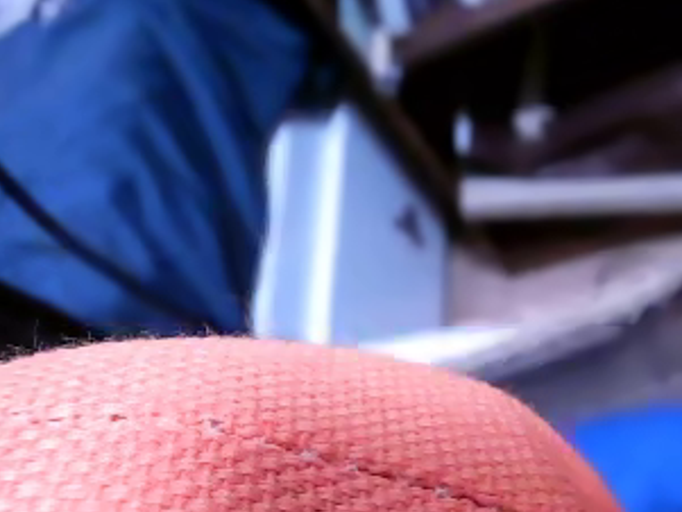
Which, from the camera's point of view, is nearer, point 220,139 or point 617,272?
point 220,139

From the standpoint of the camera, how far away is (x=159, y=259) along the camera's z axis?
58.1cm

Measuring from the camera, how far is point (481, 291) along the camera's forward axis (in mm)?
978

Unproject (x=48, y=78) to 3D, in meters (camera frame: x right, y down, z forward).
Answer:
(-0.218, -0.130, 0.651)

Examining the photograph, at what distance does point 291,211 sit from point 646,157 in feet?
1.29

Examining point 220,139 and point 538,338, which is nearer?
point 538,338

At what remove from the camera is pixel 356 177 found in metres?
0.81

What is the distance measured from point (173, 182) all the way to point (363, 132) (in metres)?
0.28

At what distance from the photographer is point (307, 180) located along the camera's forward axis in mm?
769

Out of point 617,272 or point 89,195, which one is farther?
point 617,272

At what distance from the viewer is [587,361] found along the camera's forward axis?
0.472 feet

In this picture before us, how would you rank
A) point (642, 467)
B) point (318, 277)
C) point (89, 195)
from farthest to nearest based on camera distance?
point (318, 277) > point (89, 195) > point (642, 467)

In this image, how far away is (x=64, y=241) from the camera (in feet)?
1.78

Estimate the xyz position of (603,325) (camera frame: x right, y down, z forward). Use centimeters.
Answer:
(4.7, 1.2, 13.6)

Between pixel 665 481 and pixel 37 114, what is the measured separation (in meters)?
0.61

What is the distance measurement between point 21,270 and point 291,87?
336mm

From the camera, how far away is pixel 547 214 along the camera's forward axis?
34.44 inches

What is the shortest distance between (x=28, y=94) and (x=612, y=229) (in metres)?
0.62

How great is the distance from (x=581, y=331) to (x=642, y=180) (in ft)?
2.49

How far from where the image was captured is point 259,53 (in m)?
0.76

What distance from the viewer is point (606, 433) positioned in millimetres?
132

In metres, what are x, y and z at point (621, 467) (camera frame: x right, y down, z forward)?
(0.044, 0.033, 0.116)

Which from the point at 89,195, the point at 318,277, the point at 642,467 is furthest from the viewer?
the point at 318,277
